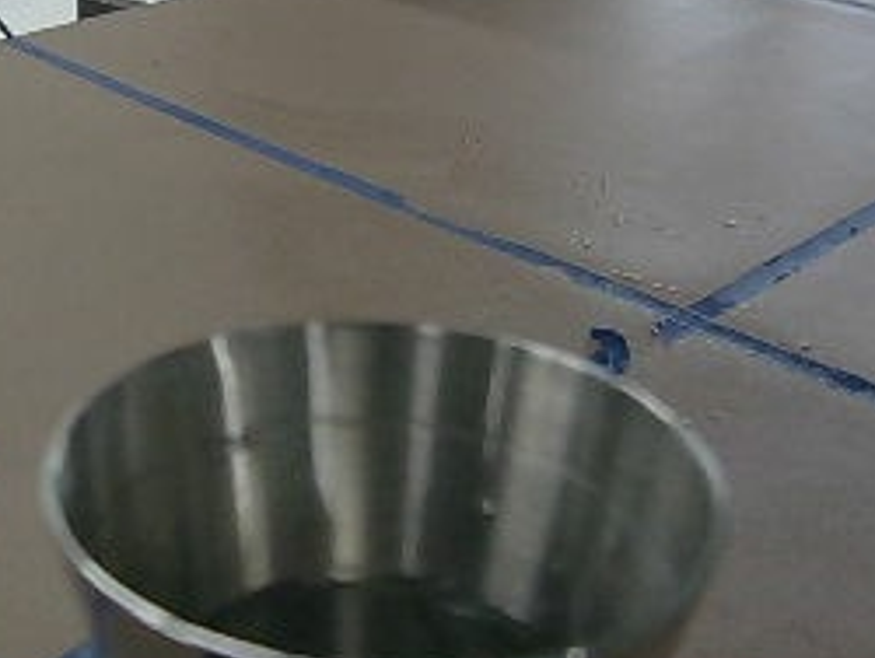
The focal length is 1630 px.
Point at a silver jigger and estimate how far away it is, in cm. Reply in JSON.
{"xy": [390, 561], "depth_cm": 19.5}
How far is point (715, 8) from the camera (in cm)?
90.2
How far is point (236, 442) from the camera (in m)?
0.19
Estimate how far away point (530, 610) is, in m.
0.19
